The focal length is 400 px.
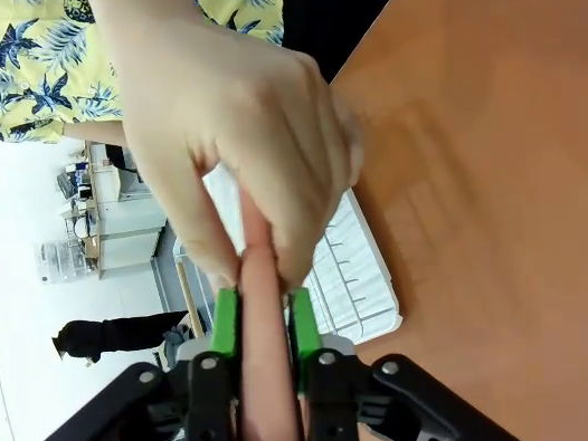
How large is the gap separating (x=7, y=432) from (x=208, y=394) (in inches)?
213.56

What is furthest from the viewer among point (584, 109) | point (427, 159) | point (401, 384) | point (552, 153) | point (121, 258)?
point (121, 258)

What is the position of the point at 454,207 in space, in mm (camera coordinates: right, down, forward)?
(166, -13, 399)

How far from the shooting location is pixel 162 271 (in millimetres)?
5272

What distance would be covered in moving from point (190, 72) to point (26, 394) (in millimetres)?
5357

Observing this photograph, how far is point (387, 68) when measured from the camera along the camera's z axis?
0.450 meters

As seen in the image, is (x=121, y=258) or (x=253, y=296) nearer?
(x=253, y=296)

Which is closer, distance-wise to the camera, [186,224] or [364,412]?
[364,412]

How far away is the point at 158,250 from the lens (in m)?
5.307

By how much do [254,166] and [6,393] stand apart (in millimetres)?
5405

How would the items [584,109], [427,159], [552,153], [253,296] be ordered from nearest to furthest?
[253,296] → [584,109] → [552,153] → [427,159]

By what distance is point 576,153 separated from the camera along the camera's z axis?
27.6 cm

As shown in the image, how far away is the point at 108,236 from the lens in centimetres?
437.7

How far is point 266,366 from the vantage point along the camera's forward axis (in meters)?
0.111

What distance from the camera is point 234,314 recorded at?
13.1cm

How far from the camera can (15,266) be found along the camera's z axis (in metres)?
4.424

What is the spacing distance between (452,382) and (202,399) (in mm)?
412

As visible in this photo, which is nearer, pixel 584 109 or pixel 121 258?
pixel 584 109

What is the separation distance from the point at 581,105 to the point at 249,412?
330 mm

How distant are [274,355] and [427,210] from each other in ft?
1.170

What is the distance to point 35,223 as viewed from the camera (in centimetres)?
477.0

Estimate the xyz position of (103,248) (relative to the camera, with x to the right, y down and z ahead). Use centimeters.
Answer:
(-230.2, 34.9, 454.5)

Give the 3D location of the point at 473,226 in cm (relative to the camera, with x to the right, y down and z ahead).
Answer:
(18.0, 0.6, 38.0)
